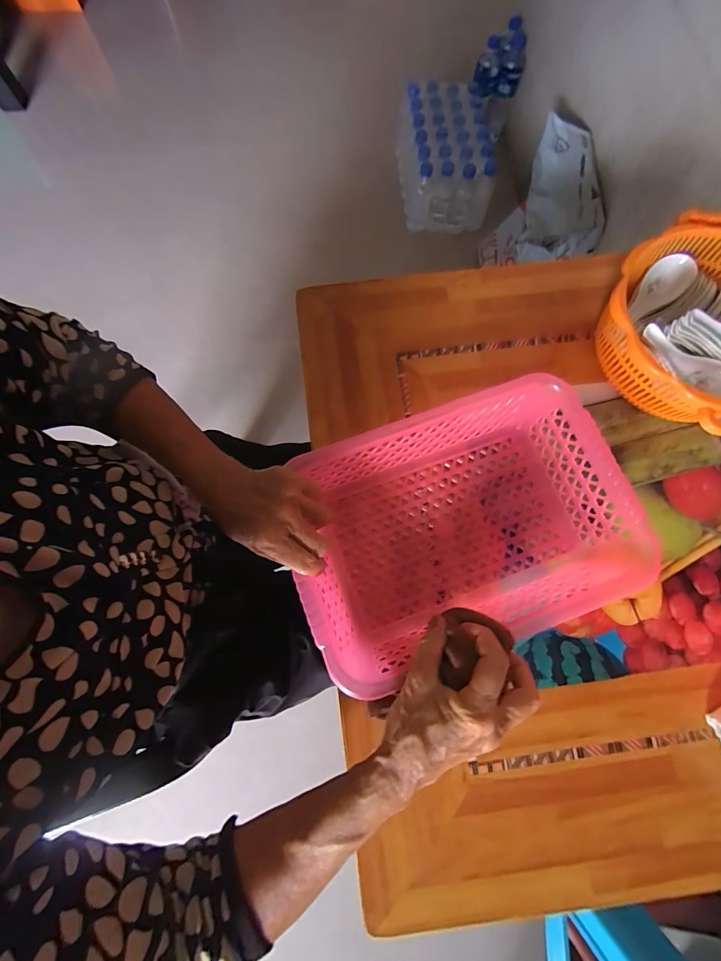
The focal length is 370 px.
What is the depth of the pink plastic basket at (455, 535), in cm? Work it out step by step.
Edge pixels: (299, 594), (618, 464)
True size ≈ 34.3 cm
Size in the image = √((618 - 299)² + (594 - 464)²) = 344 px
Depth = focal length × true size / size in the image = 370 × 34.3 / 344 = 36.9 cm
